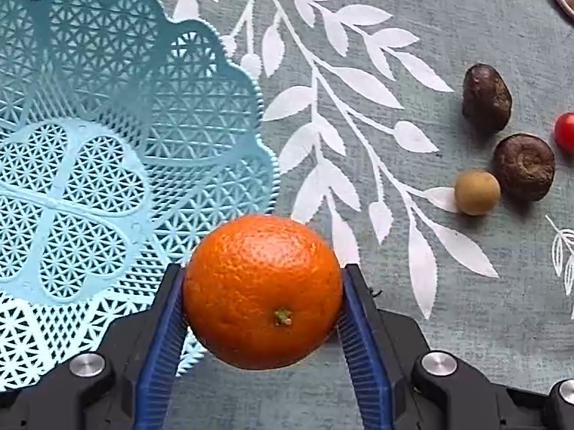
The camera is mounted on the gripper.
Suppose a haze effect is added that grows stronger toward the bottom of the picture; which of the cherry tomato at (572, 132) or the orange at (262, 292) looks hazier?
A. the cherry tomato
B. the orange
B
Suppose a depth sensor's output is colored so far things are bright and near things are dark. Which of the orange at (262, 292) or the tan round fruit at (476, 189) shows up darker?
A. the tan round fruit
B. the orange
B
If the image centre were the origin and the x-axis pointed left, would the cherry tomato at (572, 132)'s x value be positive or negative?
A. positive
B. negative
B
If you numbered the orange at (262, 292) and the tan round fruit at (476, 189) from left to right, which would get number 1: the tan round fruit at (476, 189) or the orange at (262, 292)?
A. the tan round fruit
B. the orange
B
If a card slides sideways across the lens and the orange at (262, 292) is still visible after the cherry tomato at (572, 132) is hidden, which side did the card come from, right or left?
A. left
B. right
B
